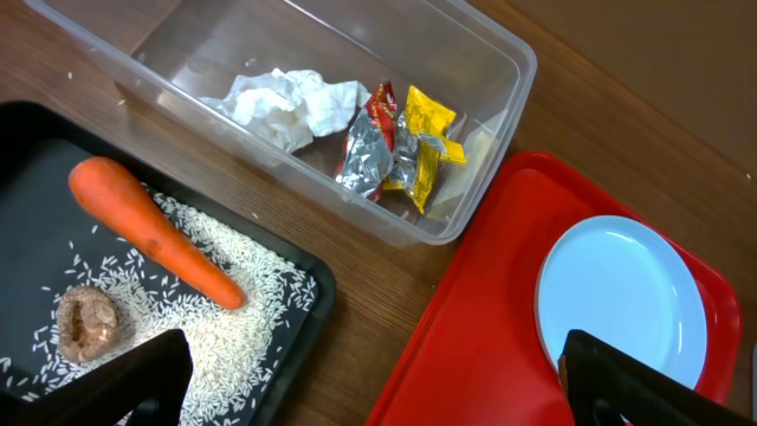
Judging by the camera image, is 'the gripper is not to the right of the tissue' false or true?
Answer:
false
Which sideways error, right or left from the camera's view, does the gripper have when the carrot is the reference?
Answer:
right
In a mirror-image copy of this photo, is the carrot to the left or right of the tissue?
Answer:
right
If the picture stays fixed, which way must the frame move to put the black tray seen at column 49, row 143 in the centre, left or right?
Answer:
left
